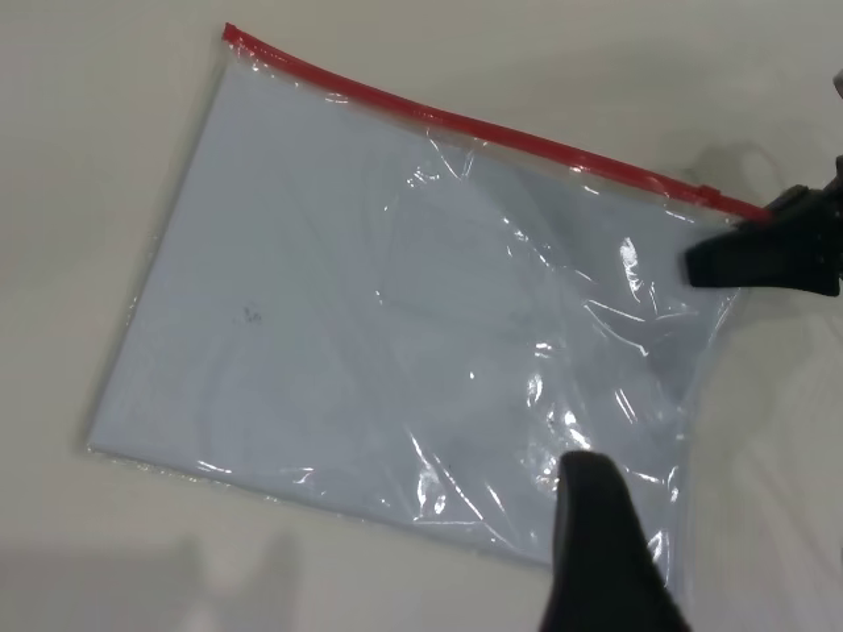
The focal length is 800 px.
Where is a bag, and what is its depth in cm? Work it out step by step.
Location: (395, 303)
Endpoints: (160, 237), (689, 417)
Size in pixels = sqrt((689 - 160)^2 + (417 - 237)^2) = 559 px
True size ≈ 29.0 cm
Distance = focal length * true size / size in pixels = 800 * 29.0 / 559 = 41.5 cm
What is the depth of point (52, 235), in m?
0.38
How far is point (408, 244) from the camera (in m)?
0.42
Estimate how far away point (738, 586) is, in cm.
42.1
